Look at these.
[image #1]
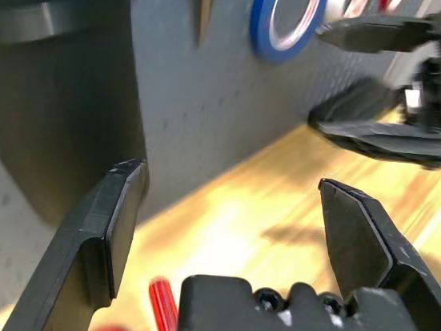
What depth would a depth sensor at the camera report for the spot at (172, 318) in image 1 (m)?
0.324
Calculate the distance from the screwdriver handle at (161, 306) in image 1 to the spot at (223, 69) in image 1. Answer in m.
0.253
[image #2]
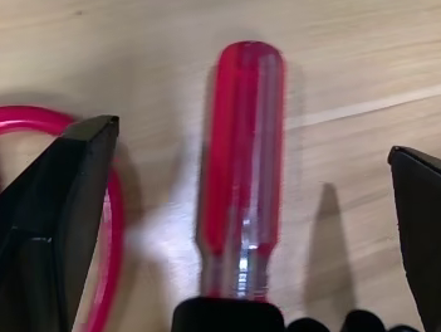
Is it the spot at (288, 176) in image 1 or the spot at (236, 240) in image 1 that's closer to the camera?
spot at (236, 240) in image 1
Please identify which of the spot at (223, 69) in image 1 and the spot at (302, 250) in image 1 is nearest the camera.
spot at (223, 69) in image 1
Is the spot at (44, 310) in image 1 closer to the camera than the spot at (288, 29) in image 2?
Yes.
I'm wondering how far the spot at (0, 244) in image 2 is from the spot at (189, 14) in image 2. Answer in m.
0.111
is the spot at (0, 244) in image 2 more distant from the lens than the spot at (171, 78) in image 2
No.
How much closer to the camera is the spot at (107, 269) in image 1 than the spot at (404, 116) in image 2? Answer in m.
0.077
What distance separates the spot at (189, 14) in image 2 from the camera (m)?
0.166
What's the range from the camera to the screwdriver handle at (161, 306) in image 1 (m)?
0.332
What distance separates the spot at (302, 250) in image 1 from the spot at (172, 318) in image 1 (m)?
0.165
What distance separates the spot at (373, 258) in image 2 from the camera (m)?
0.150
